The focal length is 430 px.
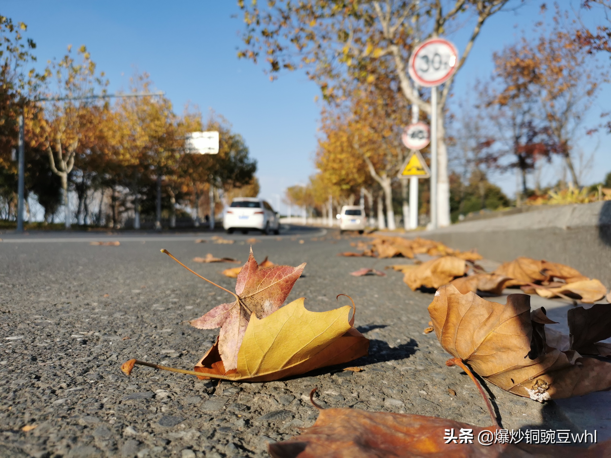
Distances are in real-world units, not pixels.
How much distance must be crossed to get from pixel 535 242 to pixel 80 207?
1583 inches

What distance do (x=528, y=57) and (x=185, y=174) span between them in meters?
26.2

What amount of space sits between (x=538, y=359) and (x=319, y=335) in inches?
19.8

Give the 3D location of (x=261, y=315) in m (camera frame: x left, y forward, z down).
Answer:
(0.11, 1.04, 0.21)

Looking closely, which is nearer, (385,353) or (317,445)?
(317,445)

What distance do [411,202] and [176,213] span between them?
132 ft

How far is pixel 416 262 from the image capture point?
4.68 meters

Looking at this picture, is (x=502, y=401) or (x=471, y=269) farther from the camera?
(x=471, y=269)

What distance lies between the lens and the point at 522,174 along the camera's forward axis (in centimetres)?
2331

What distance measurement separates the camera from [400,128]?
2456 centimetres

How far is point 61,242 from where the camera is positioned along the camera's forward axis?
727 centimetres

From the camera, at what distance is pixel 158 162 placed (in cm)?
3209

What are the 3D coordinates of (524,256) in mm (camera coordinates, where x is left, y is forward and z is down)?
(-1883, 3688, 232)

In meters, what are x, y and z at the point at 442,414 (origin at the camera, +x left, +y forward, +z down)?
(-0.30, 0.96, 0.41)

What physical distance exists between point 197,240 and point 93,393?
29.8ft

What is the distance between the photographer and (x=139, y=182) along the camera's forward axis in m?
36.0

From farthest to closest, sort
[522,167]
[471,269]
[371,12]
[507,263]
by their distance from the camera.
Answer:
1. [522,167]
2. [371,12]
3. [471,269]
4. [507,263]

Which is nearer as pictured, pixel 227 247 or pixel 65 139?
pixel 227 247

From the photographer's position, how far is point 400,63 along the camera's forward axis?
41.3 ft

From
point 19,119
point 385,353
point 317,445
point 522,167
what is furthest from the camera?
point 522,167

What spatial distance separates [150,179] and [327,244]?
3210cm

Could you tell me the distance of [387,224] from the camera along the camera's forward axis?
59.2 meters

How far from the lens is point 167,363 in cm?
127
